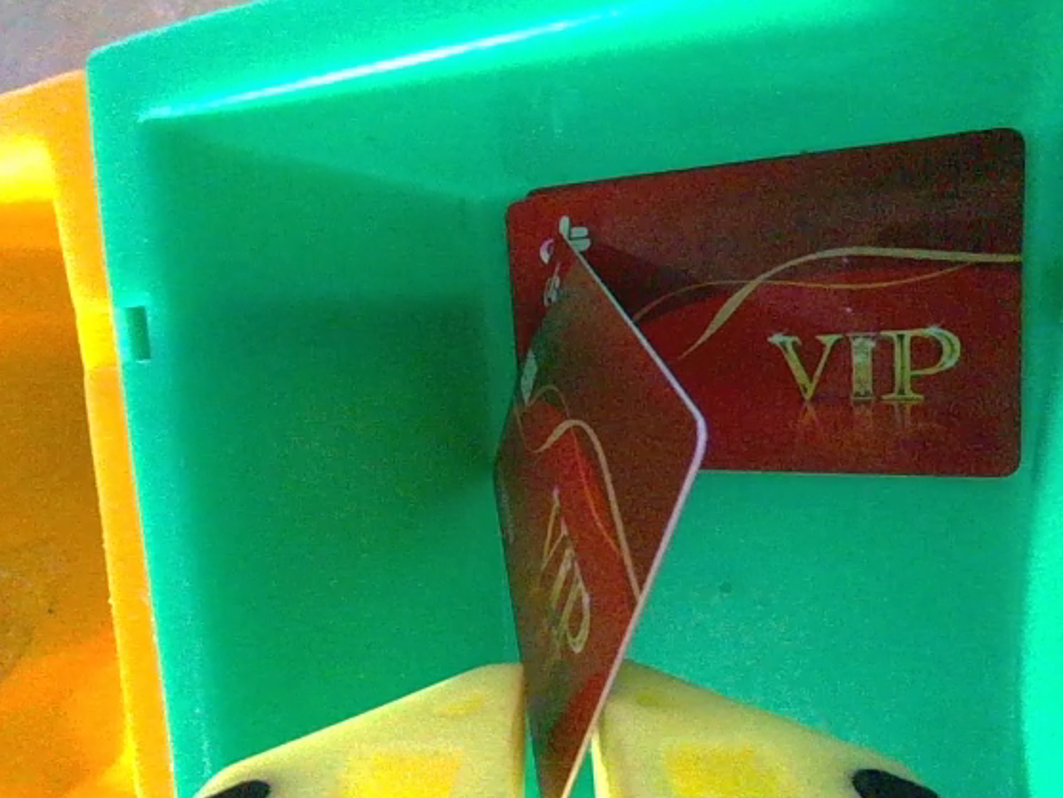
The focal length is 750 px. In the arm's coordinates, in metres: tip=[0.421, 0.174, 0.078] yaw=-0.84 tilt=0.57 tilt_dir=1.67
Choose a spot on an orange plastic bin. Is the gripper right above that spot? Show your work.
Orange plastic bin: at (6, 424)
Spot straight below the gripper: (559, 697)
Error right in the image ≈ -0.164 m
Error up in the image ≈ 0.025 m
Image right, in the arm's axes = (cos(yaw), sin(yaw)) = (cos(-0.84), sin(-0.84)) = (0.667, -0.745)
Image up, in the arm's axes = (-sin(yaw), cos(yaw)) = (0.745, 0.667)
Move = error right · image right + error up · image up = -0.164 · (0.667, -0.745) + 0.025 · (0.745, 0.667) = (-0.091, 0.139) m
Goal = tip + move = (0.421, 0.174) + (-0.091, 0.139) = (0.330, 0.313) m
Length of the move = √((-0.091)² + 0.139²) = 0.166 m
Lined up (within 0.02 m)? 0.166 ≥ 0.02, so no
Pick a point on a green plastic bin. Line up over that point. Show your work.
Green plastic bin: at (312, 520)
Spot straight below the gripper: (559, 697)
Error right in the image ≈ -0.042 m
Error up in the image ≈ 0.018 m
Image right, in the arm's axes = (cos(yaw), sin(yaw)) = (cos(-0.84), sin(-0.84)) = (0.667, -0.745)
Image up, in the arm's axes = (-sin(yaw), cos(yaw)) = (0.745, 0.667)
Move = error right · image right + error up · image up = -0.042 · (0.667, -0.745) + 0.018 · (0.745, 0.667) = (-0.015, 0.043) m
Goal = tip + move = (0.421, 0.174) + (-0.015, 0.043) = (0.406, 0.217) m
Length of the move = √((-0.015)² + 0.043²) = 0.046 m
Lined up to begin with (within 0.02 m)? 0.046 ≥ 0.02, so no
